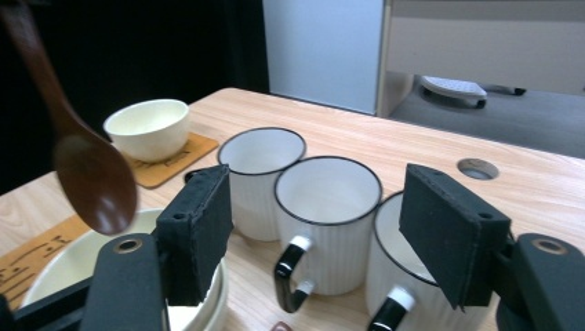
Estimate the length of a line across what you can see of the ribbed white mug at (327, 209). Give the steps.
True span ≈ 12.1 cm
Opposite edges: (326, 295), (328, 157)
Span in the image = √((328 - 326)² + (295 - 157)²) = 138 px
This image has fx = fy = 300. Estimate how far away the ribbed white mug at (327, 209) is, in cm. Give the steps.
Depth = focal length × true span / span in the image = 300 × 12.1 / 138 = 26.3 cm
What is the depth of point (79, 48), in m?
1.134
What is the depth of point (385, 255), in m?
0.186
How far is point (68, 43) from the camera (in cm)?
110.4
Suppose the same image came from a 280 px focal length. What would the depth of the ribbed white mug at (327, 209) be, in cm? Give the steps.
Depth = focal length × true span / span in the image = 280 × 12.1 / 138 = 24.6 cm
